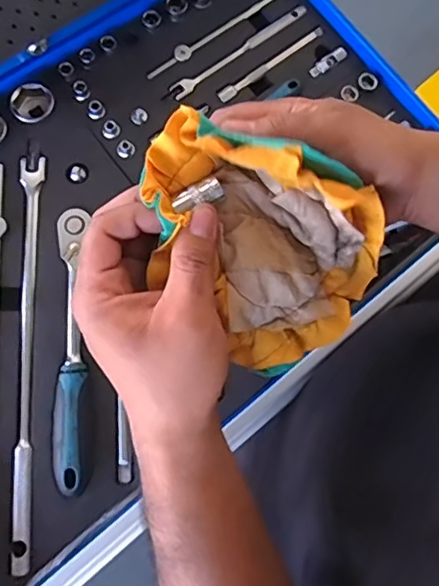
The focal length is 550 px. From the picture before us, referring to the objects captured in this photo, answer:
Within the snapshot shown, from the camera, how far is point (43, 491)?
0.494 metres

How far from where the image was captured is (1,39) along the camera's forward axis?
1.485ft

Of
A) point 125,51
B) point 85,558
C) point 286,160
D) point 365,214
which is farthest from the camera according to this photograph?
point 125,51

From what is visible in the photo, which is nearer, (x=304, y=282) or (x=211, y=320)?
(x=211, y=320)

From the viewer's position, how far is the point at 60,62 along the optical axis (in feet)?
1.736

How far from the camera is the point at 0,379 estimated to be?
50.0 cm

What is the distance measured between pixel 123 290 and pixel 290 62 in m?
0.393

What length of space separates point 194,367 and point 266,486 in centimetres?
27.7

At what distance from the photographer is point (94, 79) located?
0.535 m

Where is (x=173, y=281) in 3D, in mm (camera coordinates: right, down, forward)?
(-23, -7, 284)

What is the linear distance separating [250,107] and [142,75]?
0.959ft

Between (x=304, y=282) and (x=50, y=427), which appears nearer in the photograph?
(x=304, y=282)

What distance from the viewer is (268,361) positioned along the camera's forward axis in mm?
339

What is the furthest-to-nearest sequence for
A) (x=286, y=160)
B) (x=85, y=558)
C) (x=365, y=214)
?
(x=85, y=558), (x=365, y=214), (x=286, y=160)

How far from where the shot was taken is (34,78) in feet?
1.708

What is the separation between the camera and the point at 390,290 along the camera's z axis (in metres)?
0.481

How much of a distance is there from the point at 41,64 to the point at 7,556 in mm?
444

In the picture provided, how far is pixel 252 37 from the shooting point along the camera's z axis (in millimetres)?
569

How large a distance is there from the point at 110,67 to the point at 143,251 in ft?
1.000

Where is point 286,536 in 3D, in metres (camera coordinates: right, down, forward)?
(0.051, 0.183, 0.459)

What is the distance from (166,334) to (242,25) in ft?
1.406

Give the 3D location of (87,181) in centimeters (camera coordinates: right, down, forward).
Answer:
(-13.0, -11.0, 52.9)

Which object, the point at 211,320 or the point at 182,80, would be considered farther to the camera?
the point at 182,80
